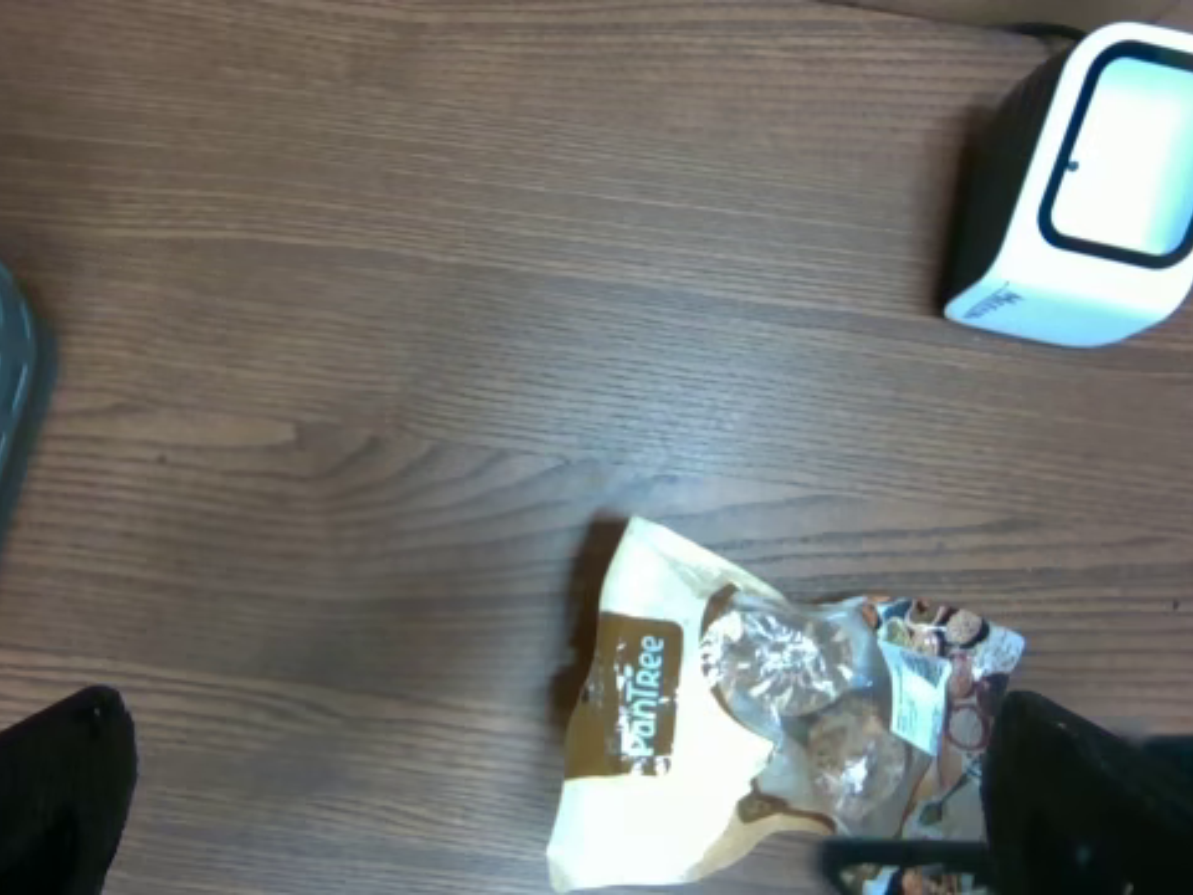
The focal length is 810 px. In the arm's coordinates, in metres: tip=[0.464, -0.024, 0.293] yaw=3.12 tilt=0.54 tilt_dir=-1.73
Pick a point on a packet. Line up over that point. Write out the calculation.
Packet: at (856, 707)
Going straight down, the gripper lands at: (496, 568)
Gap right in the image ≈ 0.165 m
Gap up in the image ≈ -0.061 m
Image right, in the arm's axes = (cos(yaw), sin(yaw)) = (cos(3.12), sin(3.12)) = (-1.000, 0.022)
Image up, in the arm's axes = (-sin(yaw), cos(yaw)) = (-0.022, -1.000)
Move = gap right · image right + gap up · image up = 0.165 · (-1.000, 0.022) + (-0.061) · (-0.022, -1.000) = (-0.164, 0.065) m
Target = tip + move = (0.464, -0.024) + (-0.164, 0.065) = (0.300, 0.041) m
Length of the move = √((-0.164)² + 0.065²) = 0.176 m
Already lined up (within 0.02 m)? 0.176 ≥ 0.02, so no
